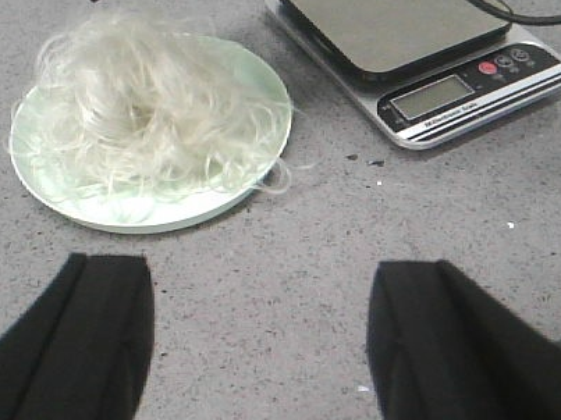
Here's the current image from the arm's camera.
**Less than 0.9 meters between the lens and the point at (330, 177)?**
Yes.

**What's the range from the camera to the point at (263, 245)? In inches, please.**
Roughly 15.8 inches.

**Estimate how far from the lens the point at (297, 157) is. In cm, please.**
The depth is 44.5 centimeters.

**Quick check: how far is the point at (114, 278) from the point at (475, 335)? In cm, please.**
Just about 5.2 centimeters.

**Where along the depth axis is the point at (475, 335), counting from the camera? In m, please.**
About 0.093 meters from the camera.

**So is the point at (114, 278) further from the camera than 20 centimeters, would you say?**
No.

